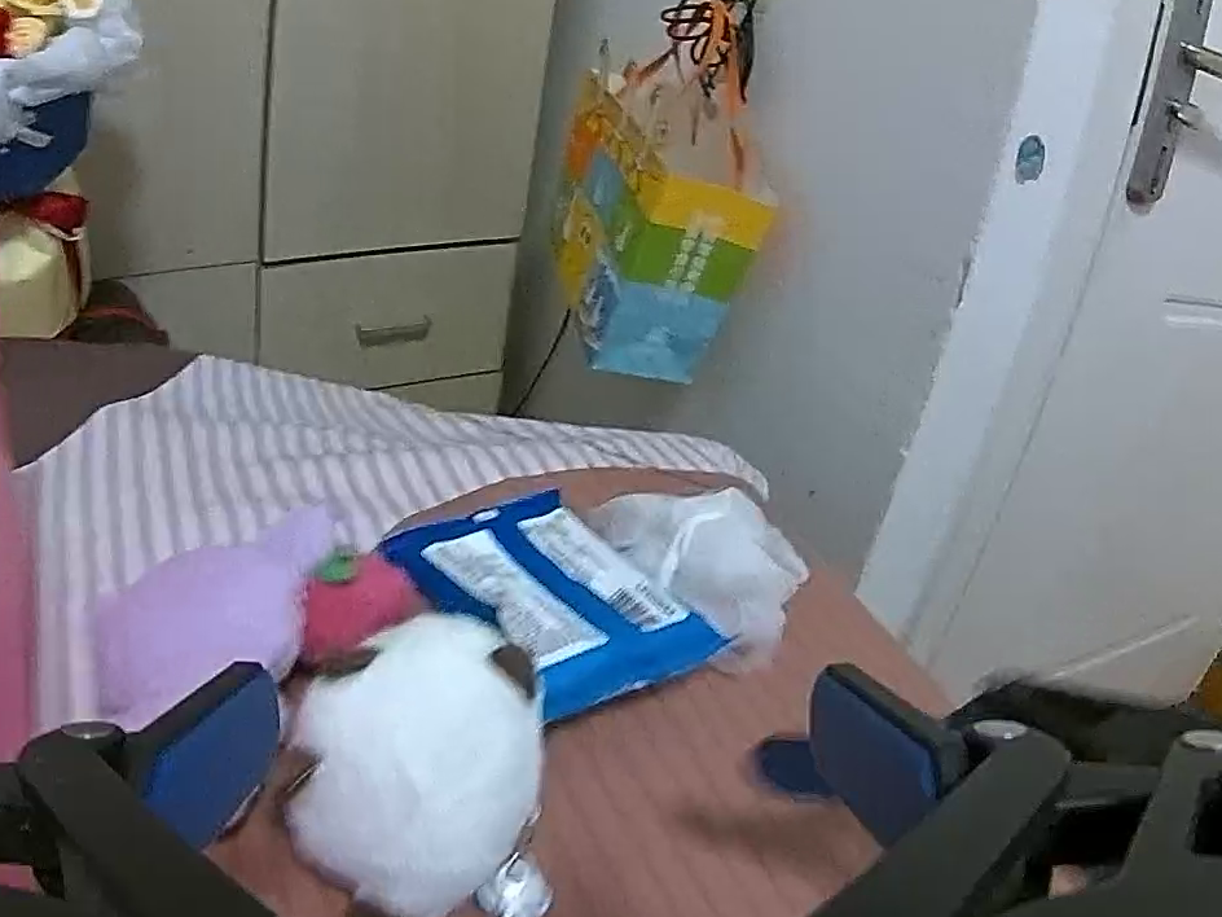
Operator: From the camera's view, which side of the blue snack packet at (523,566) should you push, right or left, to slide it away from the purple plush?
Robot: left
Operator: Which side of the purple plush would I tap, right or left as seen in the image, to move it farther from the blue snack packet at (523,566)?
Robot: right
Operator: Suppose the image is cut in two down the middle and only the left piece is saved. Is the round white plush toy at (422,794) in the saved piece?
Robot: yes
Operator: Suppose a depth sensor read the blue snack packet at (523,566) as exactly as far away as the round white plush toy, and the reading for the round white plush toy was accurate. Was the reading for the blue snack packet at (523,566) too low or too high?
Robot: too low
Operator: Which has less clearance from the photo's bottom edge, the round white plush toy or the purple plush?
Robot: the round white plush toy
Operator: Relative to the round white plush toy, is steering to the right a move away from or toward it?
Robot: away from
